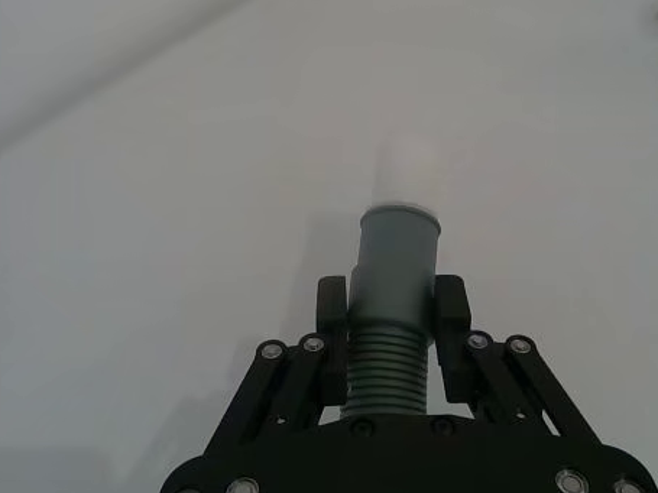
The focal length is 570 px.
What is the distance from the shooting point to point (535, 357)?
0.446 ft

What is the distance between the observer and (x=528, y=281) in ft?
0.692

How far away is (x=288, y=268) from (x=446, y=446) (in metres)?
0.141

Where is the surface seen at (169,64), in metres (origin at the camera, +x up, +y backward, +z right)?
(0.093, -0.293, -0.081)

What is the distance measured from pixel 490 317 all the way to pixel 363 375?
7.7 centimetres

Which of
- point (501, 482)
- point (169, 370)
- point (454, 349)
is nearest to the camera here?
point (501, 482)

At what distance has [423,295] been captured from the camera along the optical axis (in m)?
0.159

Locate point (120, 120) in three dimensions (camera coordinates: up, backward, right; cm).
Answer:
(6.0, -27.8, -9.9)

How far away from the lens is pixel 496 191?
0.235m

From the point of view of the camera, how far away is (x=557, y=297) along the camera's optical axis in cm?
20.6

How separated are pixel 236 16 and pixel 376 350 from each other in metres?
0.225

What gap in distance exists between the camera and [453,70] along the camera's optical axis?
27.7 centimetres

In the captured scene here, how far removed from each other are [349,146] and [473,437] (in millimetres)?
178

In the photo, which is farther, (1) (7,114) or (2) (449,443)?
(1) (7,114)

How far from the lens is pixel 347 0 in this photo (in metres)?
0.307

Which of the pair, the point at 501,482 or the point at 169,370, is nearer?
the point at 501,482

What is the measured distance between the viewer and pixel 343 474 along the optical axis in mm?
98

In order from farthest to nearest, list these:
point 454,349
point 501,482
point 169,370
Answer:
point 169,370
point 454,349
point 501,482

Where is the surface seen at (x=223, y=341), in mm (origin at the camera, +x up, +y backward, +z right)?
(-36, -222, -40)

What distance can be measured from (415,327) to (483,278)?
0.072 meters

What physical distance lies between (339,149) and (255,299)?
8.1 centimetres

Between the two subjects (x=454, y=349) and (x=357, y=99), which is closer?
(x=454, y=349)

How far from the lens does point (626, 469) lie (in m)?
0.096
